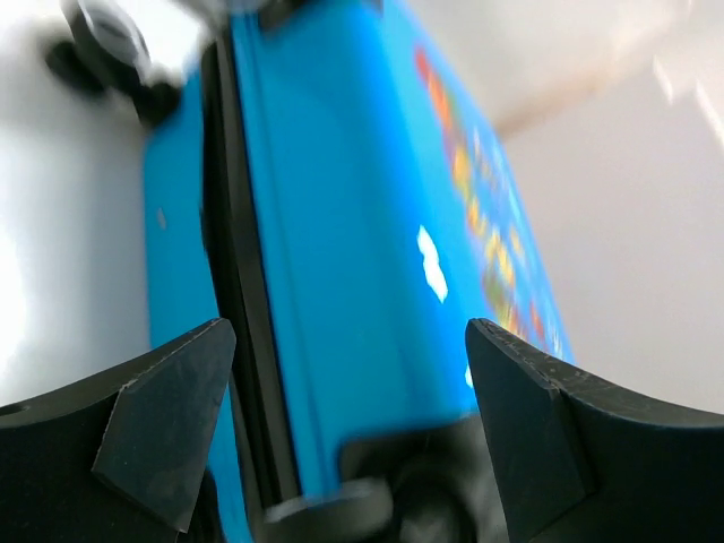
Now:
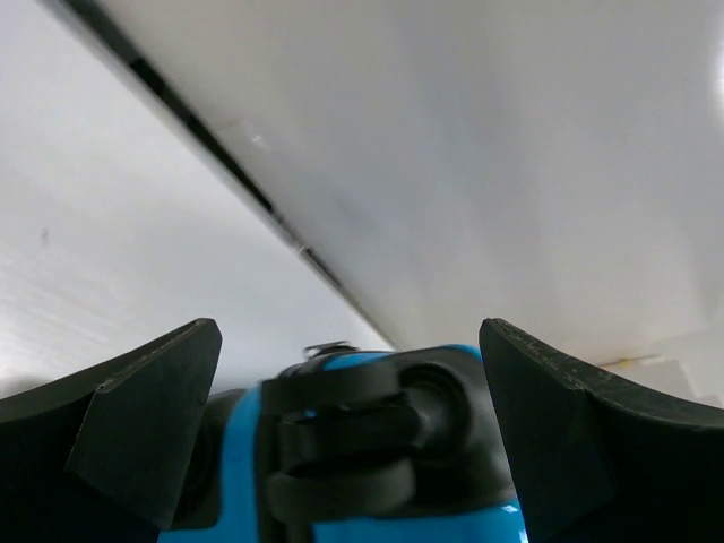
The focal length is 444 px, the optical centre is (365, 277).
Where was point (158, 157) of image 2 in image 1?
out of view
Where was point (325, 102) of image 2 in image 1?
out of view
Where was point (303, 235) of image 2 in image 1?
out of view
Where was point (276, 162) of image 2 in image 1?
out of view
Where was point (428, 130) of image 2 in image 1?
out of view
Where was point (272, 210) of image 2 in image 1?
out of view
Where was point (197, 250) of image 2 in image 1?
out of view
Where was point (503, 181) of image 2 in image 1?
out of view
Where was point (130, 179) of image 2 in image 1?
out of view
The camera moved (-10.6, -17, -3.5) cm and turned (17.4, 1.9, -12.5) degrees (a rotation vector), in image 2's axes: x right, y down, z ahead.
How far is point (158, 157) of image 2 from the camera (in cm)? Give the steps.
Match in image 1: out of view, so can't triangulate
Estimated depth ≈ 36.2 cm
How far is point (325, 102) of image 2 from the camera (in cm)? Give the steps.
Match in image 1: out of view, so can't triangulate
Estimated depth ≈ 40.2 cm
